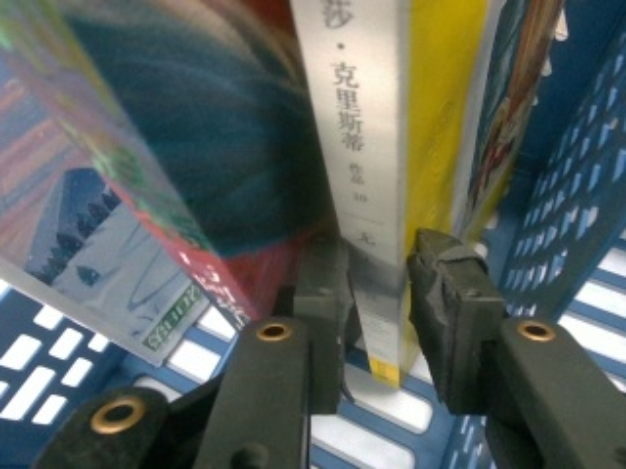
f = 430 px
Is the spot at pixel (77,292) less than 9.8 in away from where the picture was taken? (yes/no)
yes
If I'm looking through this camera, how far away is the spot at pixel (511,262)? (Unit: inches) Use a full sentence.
Looking through the camera, the spot at pixel (511,262) is about 8.2 in away.
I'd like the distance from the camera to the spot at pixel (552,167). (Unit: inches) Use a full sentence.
The camera depth at the spot at pixel (552,167) is 7.7 in.
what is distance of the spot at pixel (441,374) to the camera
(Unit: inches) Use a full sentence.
The z-distance from the camera to the spot at pixel (441,374) is 3.1 in.
